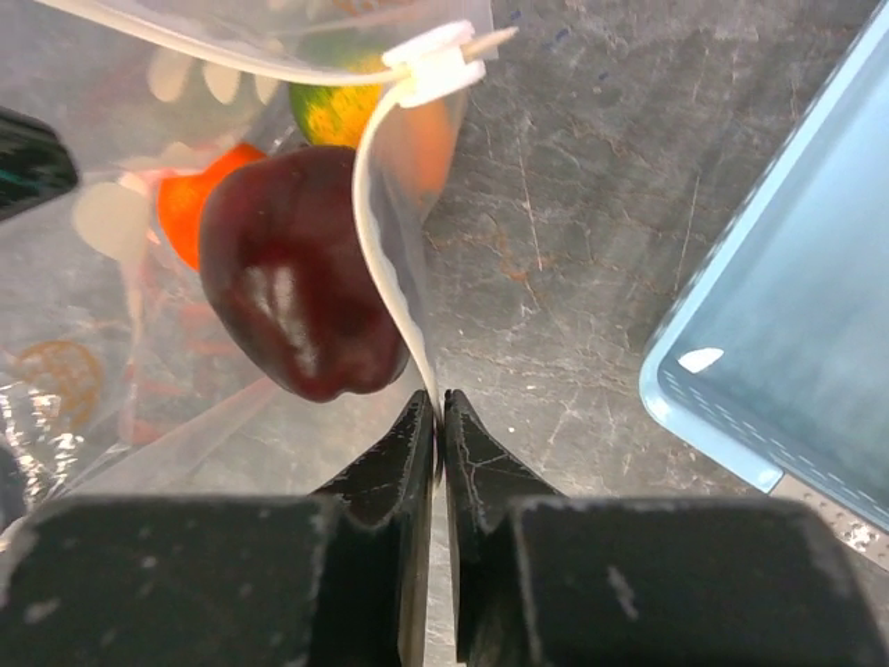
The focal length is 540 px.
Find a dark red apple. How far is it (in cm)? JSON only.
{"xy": [285, 278], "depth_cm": 15.6}
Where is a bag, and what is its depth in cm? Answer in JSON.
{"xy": [131, 395], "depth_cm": 37.7}
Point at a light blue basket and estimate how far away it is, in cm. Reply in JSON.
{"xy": [767, 364], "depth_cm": 27.2}
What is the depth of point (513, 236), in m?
0.30
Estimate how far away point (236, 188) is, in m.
0.16
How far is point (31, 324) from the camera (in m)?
0.40
